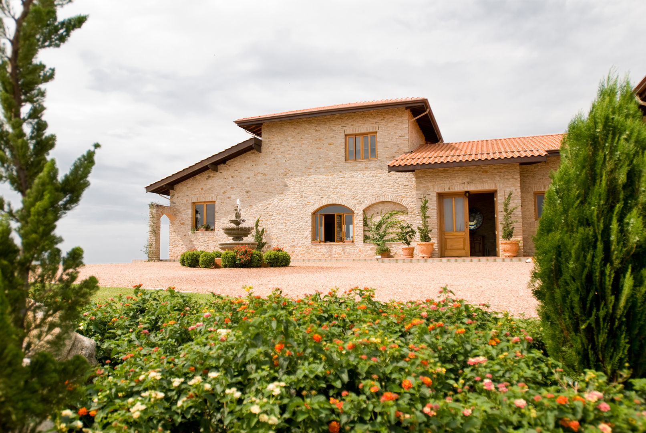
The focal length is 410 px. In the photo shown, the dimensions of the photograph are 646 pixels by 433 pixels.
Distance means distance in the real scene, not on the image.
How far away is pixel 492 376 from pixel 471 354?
1.21ft

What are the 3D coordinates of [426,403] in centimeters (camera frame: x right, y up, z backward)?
(59, -106, -232)

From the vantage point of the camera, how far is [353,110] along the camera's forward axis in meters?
16.3

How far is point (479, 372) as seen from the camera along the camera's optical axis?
107 inches

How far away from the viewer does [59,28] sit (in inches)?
83.4

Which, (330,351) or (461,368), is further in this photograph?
(461,368)

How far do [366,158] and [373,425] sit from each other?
15017mm

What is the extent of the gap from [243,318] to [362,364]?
1.46m

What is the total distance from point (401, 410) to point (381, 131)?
15.2 meters

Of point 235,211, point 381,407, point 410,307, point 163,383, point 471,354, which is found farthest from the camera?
point 235,211

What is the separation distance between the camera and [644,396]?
2.58 metres

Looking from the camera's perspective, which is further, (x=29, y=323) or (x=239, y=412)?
(x=239, y=412)

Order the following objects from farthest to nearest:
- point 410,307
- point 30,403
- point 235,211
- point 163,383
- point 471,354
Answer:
point 235,211
point 410,307
point 471,354
point 163,383
point 30,403

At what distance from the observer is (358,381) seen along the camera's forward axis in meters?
2.63

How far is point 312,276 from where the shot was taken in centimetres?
972

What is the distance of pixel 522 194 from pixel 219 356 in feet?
48.6

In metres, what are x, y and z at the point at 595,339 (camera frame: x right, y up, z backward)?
(1.94, -0.87, -2.91)

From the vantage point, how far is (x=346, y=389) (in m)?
2.68

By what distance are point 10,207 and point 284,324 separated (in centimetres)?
172

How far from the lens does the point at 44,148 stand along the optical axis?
2.00 meters

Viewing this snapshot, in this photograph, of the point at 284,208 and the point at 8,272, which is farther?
the point at 284,208

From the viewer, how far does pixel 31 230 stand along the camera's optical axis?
5.85 feet

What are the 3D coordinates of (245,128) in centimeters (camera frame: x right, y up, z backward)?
(-352, 399, -1862)
